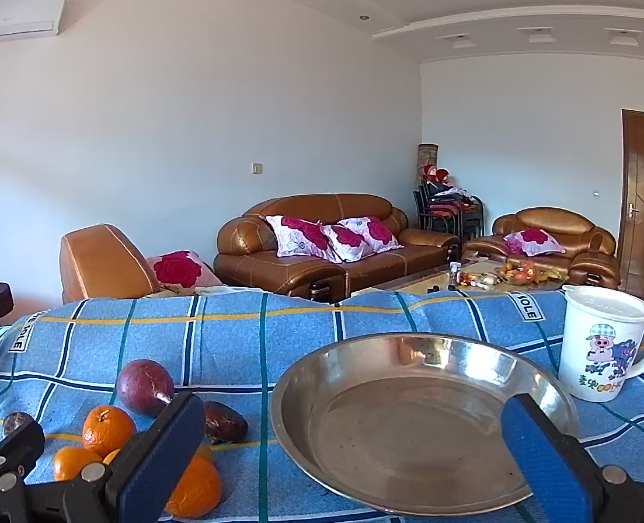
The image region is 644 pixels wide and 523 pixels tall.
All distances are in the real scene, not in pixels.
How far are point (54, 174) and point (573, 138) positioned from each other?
15.741ft

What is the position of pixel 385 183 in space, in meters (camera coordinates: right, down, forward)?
(0.721, -0.905, 4.030)

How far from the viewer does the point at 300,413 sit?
10.27 inches

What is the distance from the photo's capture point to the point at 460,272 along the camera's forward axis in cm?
188.8

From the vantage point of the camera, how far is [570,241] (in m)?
2.906

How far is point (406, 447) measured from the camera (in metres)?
0.236

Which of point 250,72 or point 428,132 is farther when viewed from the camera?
point 428,132

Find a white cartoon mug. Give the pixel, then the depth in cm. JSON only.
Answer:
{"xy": [605, 346], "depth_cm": 24.1}

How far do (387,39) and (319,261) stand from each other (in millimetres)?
3106

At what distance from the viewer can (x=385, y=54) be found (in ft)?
12.517

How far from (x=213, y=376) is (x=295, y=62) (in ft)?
10.958

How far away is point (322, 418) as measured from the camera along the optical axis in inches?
10.77

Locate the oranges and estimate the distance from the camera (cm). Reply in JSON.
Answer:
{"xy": [107, 431], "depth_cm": 20.4}

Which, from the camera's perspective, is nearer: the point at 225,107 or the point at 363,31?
the point at 225,107

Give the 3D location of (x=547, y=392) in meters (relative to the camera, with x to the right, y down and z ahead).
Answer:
(0.187, 0.107, 0.241)

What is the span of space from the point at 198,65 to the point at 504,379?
114.35 inches

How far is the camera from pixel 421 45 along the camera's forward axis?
12.397 feet

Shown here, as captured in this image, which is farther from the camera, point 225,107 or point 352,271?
point 225,107

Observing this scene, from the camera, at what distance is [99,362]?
32.0 cm

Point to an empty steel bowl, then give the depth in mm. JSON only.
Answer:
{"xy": [424, 416], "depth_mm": 272}
